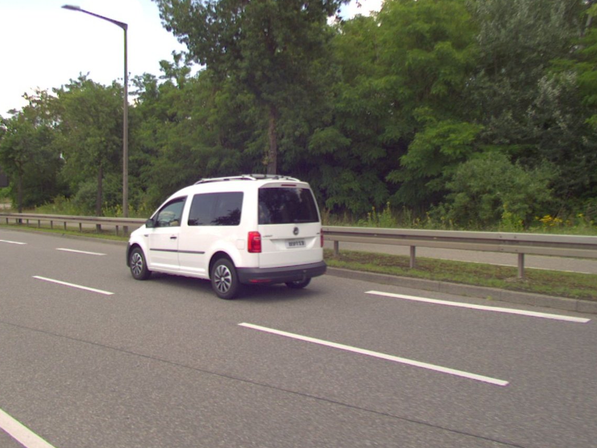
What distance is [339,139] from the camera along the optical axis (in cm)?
2118

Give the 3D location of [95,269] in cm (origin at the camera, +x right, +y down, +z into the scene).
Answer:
(-486, 106, 1204)

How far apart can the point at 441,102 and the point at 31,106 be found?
161ft

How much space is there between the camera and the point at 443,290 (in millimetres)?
8860

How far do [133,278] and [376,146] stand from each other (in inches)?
630

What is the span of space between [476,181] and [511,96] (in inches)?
147

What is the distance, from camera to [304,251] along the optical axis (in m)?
6.79

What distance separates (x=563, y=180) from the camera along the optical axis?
18.0 m

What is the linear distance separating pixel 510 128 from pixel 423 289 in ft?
37.0

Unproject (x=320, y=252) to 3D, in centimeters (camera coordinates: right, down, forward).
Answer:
(27, 35, 680)

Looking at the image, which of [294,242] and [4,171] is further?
[4,171]

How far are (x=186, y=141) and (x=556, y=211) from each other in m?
15.1

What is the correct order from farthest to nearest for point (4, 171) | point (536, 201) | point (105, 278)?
point (4, 171)
point (536, 201)
point (105, 278)

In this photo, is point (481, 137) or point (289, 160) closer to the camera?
point (481, 137)

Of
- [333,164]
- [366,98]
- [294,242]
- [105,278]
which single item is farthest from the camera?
[333,164]

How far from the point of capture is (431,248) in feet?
31.8

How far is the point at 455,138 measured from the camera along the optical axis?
18.3 metres

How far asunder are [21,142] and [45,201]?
29500 mm

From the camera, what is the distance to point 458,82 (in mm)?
19018

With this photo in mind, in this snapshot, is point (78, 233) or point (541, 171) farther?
point (78, 233)

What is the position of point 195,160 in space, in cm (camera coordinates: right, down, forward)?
(-489, -294, 2421)

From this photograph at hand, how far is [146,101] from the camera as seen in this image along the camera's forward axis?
123 ft

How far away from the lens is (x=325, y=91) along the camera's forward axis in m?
13.3
